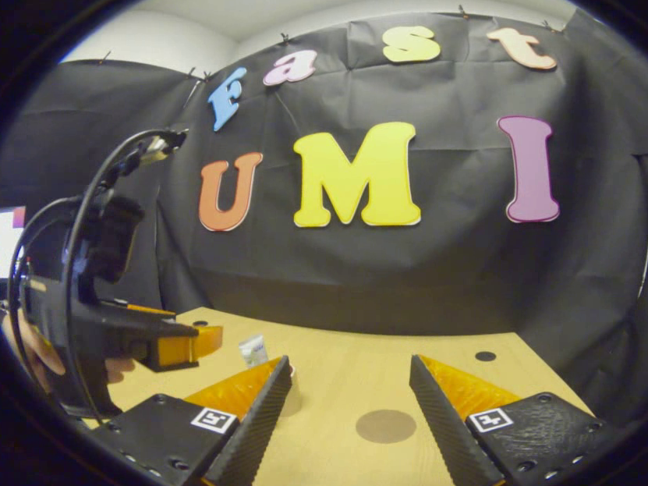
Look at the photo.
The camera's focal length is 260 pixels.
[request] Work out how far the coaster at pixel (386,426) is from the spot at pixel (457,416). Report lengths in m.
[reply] ~0.345 m
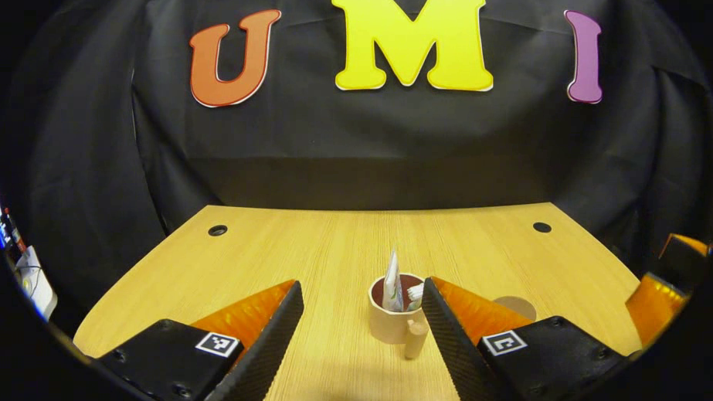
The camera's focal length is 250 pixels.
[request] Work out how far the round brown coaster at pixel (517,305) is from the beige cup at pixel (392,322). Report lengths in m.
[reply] ~0.229 m
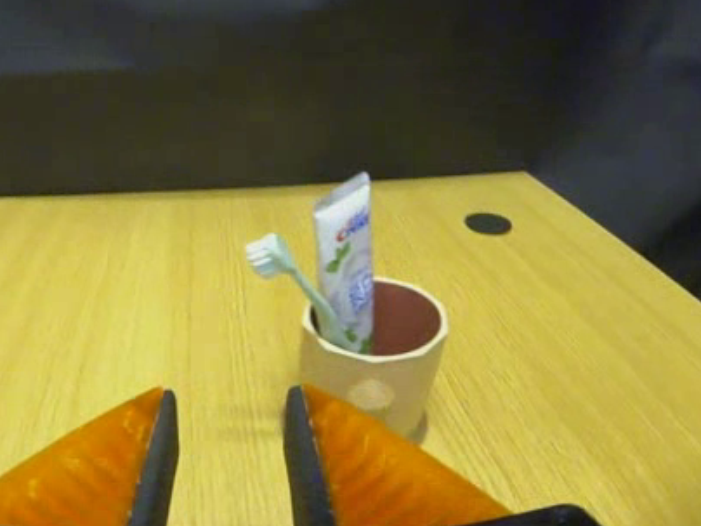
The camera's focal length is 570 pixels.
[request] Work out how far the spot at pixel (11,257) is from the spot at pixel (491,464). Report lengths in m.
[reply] ~0.415 m
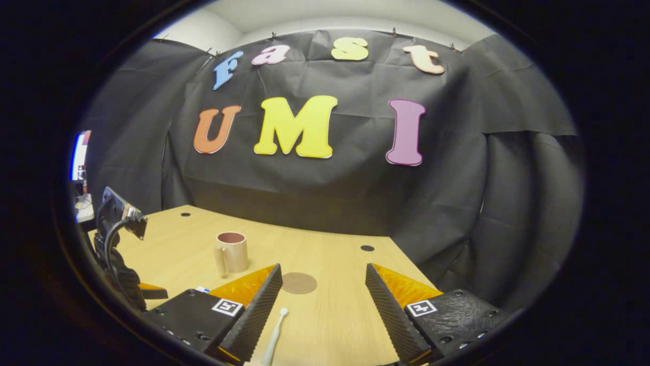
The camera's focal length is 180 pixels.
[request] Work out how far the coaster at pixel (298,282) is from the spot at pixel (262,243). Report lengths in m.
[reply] ~0.268 m
